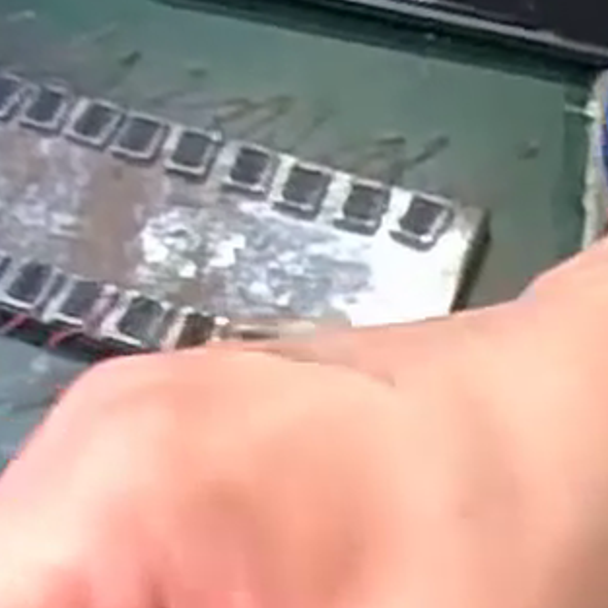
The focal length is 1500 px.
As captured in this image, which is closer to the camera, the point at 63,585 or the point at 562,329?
the point at 63,585

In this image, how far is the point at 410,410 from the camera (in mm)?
189

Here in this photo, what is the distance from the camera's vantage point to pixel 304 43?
475 mm

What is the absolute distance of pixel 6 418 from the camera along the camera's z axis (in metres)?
0.397

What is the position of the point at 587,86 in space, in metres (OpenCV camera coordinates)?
(0.086, -0.066, 0.462)

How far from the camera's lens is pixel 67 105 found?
445 millimetres

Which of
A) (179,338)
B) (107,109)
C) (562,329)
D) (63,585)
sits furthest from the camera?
(107,109)

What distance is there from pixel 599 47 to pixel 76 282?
178 mm

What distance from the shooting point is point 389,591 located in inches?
7.25

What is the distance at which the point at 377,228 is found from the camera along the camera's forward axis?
42.1 centimetres

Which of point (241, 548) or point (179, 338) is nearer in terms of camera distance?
point (241, 548)

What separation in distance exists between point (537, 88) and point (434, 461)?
0.294 m

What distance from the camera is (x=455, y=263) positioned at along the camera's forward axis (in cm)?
41.7

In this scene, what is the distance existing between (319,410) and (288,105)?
10.98 inches

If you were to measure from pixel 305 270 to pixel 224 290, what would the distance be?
0.92 inches

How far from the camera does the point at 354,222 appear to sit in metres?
0.422

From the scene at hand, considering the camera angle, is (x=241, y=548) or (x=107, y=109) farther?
(x=107, y=109)

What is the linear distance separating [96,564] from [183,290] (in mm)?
232

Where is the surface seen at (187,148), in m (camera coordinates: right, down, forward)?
(-0.034, -0.045, 0.435)

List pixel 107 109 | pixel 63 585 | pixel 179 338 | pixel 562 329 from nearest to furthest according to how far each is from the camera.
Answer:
pixel 63 585 → pixel 562 329 → pixel 179 338 → pixel 107 109

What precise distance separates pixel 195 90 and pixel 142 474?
0.294 m

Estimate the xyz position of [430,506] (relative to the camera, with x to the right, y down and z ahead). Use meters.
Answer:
(0.016, 0.025, 0.185)

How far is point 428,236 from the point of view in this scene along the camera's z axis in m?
0.419
